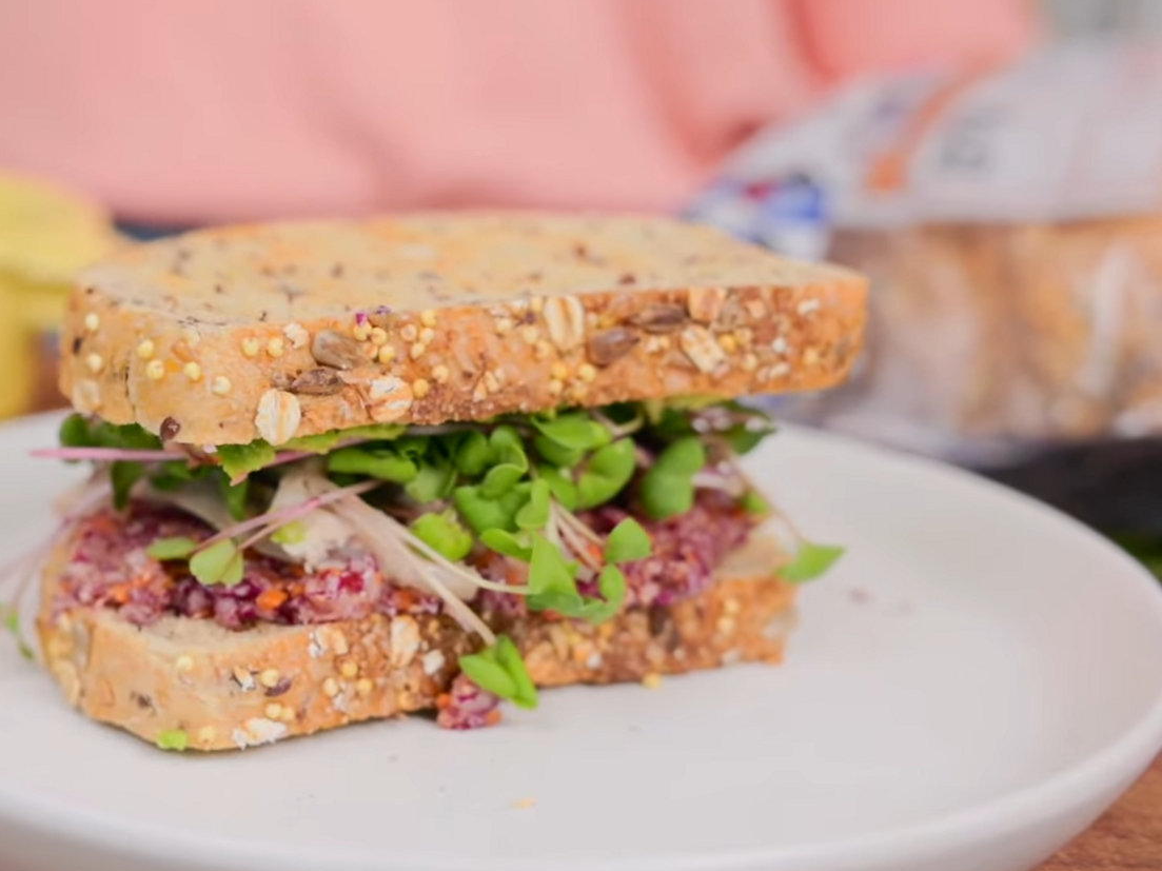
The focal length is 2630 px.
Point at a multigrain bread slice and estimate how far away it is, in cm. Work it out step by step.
Position in the image: (440, 320)
Edges: (66, 338), (861, 302)
Size in pixels = sqrt((861 - 66)**2 + (338 - 302)**2) = 796 px
Actual size ~ 12.1 cm
Distance from the camera = focal length * actual size / size in pixels = 2630 * 12.1 / 796 = 40.0 cm
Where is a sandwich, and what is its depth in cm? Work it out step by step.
Position in the image: (422, 469)
Edges: (54, 540), (843, 374)
Size in pixels = sqrt((843 - 54)**2 + (540 - 374)**2) = 806 px
Actual size ~ 12.1 cm
Distance from the camera = focal length * actual size / size in pixels = 2630 * 12.1 / 806 = 39.5 cm
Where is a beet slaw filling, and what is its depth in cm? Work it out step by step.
Position in the image: (357, 573)
Edges: (60, 585), (748, 531)
Size in pixels = sqrt((748 - 60)**2 + (585 - 531)**2) = 690 px
Actual size ~ 10.3 cm
Distance from the camera = focal length * actual size / size in pixels = 2630 * 10.3 / 690 = 39.3 cm
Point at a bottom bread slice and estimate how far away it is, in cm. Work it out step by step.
Position in the image: (382, 660)
Edges: (61, 685), (791, 619)
Size in pixels = sqrt((791 - 61)**2 + (685 - 619)**2) = 733 px
Actual size ~ 10.7 cm
Distance from the camera = focal length * actual size / size in pixels = 2630 * 10.7 / 733 = 38.4 cm
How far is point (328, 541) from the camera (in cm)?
38.8
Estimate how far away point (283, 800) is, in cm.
35.7
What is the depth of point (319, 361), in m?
0.379
